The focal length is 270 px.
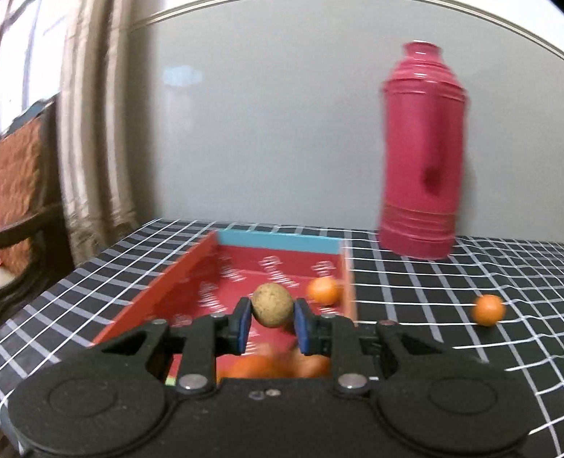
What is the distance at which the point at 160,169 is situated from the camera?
24.09 inches

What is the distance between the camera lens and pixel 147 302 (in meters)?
0.205

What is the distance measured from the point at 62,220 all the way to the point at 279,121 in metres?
0.610

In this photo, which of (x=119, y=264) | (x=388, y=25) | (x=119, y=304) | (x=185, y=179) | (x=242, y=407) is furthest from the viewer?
(x=185, y=179)

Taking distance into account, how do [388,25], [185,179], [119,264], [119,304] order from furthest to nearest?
[185,179], [388,25], [119,264], [119,304]

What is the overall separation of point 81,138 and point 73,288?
0.358 m

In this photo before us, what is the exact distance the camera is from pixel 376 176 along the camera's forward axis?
522 mm

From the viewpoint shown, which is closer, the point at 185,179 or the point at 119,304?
the point at 119,304

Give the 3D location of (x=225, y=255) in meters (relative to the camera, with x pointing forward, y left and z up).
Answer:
(0.358, 0.076, -0.036)

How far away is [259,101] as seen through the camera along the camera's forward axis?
523 mm

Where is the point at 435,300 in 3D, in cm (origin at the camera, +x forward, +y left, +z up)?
(28.9, -19.2, -8.8)

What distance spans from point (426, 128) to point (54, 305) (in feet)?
1.848

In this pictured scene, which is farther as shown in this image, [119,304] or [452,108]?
[452,108]

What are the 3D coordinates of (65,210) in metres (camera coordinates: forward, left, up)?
(0.502, 0.527, 0.053)

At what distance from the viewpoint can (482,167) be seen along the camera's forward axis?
18.11 inches

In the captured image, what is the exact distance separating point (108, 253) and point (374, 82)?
605 millimetres

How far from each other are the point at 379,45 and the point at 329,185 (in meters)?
0.331

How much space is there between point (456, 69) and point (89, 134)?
818 millimetres

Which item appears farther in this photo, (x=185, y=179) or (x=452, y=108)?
(x=185, y=179)

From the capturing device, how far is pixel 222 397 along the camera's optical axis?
0.052 metres

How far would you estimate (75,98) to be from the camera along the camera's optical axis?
0.418 metres

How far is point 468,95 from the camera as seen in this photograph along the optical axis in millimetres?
422

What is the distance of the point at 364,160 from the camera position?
518 millimetres
